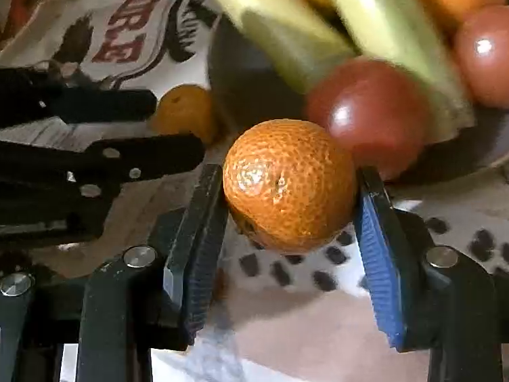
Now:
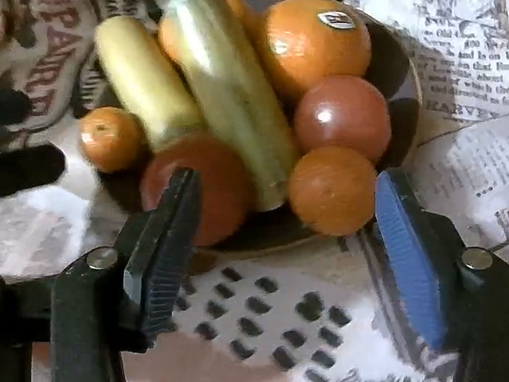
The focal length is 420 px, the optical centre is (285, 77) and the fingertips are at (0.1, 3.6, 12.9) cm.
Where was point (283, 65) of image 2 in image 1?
out of view
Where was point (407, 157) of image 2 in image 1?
out of view
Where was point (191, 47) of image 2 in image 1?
out of view
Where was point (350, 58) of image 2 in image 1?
out of view
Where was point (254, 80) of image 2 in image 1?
[417, 6]
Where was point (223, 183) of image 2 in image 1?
[397, 112]
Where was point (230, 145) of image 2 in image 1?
[398, 73]
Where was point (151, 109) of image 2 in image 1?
[290, 42]
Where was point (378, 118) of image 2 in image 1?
out of view
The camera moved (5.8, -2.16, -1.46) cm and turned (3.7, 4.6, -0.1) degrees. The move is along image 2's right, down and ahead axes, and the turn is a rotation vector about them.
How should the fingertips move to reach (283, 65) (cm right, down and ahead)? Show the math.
Match in image 1: out of view, so can't triangulate
Depth by eye ~ 21.1 cm
Right of the camera = (x - centre x) * depth / focal length = (283 - 285) * 21.1 / 420 = -0.1 cm
Down from the camera = (y - centre y) * depth / focal length = (65 - 77) * 21.1 / 420 = -0.6 cm
Offset = (right, down, depth) - fingertips = (-0.1, -0.6, 21.1) - (0.1, 3.6, 12.9) = (-0.2, -4.2, 8.2) cm
Between the fingers? no
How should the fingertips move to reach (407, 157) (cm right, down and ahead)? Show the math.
Match in image 1: out of view, so can't triangulate
Depth by eye ~ 19.5 cm
Right of the camera ~ 5.9 cm
Down from the camera ~ 3.9 cm
Offset = (right, down, depth) - fingertips = (5.9, 3.9, 19.5) - (0.1, 3.6, 12.9) = (5.8, 0.3, 6.6) cm
Between the fingers? no
